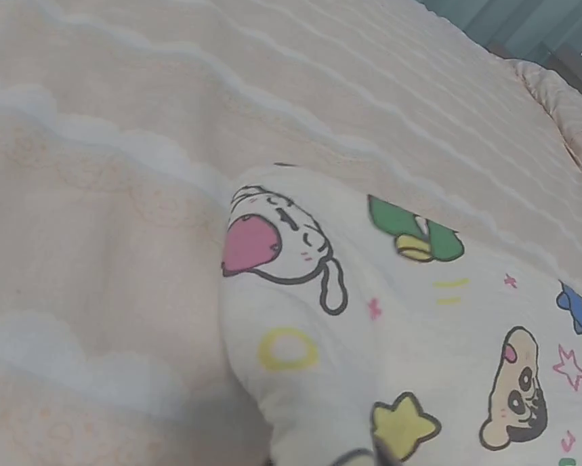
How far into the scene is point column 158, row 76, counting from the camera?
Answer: around 15.6 cm
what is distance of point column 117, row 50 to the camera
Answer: around 15.6 cm
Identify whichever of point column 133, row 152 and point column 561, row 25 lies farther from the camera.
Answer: point column 561, row 25
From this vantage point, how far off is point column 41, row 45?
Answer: around 13.6 cm
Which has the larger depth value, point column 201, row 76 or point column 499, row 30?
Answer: point column 499, row 30
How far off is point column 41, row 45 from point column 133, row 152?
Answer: around 8.3 cm
